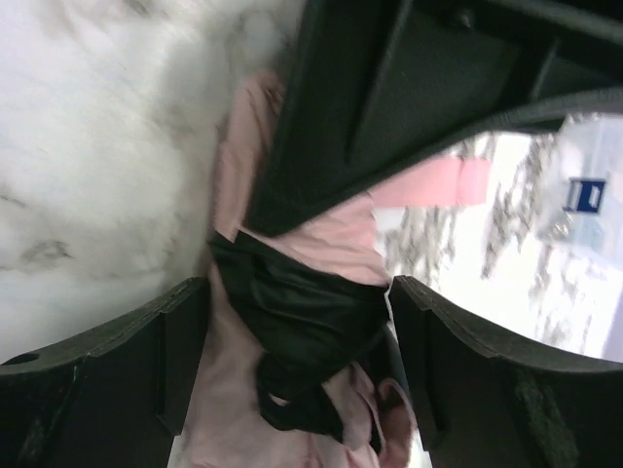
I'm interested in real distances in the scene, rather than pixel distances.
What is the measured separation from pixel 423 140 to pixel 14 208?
0.12 metres

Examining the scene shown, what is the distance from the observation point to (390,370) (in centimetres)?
14.2

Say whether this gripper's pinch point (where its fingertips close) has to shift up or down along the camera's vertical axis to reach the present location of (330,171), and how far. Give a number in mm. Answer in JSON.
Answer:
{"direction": "up", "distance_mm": 39}

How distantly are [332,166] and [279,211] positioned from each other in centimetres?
2.2

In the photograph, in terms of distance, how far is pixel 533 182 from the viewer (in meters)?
0.31

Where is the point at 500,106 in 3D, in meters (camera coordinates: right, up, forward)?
(0.049, 0.034, 0.100)

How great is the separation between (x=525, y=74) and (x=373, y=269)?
0.07 metres

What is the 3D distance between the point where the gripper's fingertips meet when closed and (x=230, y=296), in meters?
0.03

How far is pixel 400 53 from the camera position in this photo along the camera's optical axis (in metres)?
0.10

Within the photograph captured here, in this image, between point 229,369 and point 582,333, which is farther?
point 582,333

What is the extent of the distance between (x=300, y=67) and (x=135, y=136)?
0.223 ft

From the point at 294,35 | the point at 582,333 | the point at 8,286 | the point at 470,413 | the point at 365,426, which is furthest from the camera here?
the point at 582,333

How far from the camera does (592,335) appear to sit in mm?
443

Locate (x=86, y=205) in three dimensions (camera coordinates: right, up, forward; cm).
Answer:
(-7.6, 1.0, 12.7)

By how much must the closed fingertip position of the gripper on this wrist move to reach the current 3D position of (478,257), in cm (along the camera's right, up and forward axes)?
(12.4, 0.4, 12.5)

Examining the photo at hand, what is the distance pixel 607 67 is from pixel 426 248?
0.502 ft

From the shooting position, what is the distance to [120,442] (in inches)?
3.28

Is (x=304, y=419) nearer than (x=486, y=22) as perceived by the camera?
No

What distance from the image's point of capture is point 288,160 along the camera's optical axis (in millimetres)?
113

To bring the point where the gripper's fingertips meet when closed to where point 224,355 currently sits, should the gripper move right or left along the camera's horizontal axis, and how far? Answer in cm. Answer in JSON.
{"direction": "left", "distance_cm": 2.7}

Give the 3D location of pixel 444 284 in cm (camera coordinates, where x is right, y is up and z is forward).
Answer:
(8.6, -3.2, 25.3)

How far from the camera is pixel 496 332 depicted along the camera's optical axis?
88 mm

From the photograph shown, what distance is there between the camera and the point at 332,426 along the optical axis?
0.448 ft

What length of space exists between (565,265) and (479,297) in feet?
0.49

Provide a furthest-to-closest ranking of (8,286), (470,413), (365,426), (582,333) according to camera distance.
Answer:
(582,333), (365,426), (8,286), (470,413)

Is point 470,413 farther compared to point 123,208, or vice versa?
point 123,208

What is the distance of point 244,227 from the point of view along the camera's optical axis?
13.1cm
